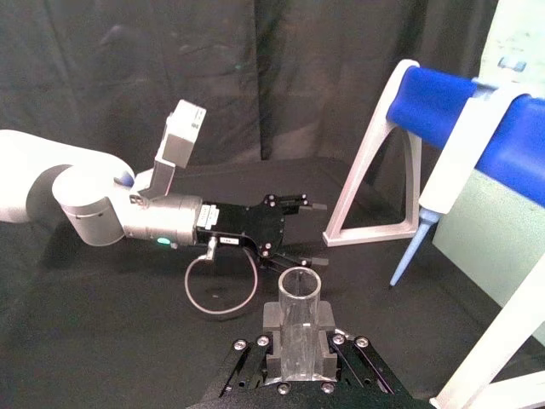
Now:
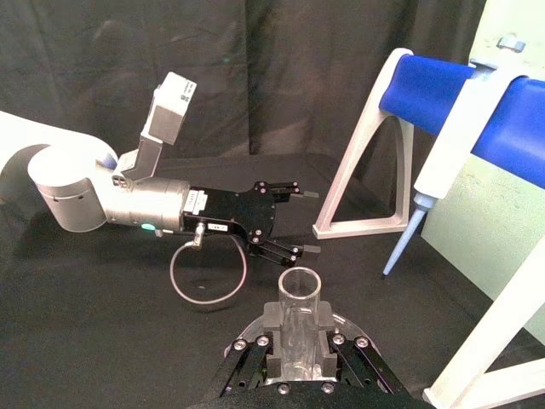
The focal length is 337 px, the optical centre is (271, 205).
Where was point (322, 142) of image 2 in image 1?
[333, 146]
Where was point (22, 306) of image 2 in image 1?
[49, 314]
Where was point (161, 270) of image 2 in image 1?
[176, 280]
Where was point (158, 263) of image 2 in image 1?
[174, 273]
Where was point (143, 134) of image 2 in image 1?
[157, 158]
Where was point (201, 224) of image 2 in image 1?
[213, 238]
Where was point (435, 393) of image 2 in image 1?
[441, 402]
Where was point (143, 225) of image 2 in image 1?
[159, 239]
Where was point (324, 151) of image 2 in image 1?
[335, 155]
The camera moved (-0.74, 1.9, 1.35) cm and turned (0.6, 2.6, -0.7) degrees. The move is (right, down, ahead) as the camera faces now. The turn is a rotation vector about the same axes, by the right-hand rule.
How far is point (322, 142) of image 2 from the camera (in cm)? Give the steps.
Same point in image 1: (333, 146)
Lens distortion: small
With the camera's turn undone = (333, 146) rotated by (-0.6, -2.6, 0.7) degrees = (318, 151)
Disparity in y = 151 − 142 = 9 px, too small to triangulate
Depth ≈ 83.0 cm
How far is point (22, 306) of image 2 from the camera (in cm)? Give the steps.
Same point in image 1: (49, 314)
Lens distortion: small
With the camera's turn undone = (49, 314) rotated by (-0.6, -2.6, 0.7) degrees = (24, 319)
Disparity in y = 319 − 306 = 13 px
Pixels from centre = 319 − 205 = 114 px
Depth = (focal length × move down − pixels from centre × move ahead) / disparity = (337 × 1.9 − 114 × 1.35) / 13 = (640.3 − 153.9) / 13 = 486.4 / 13 = 37.4 cm
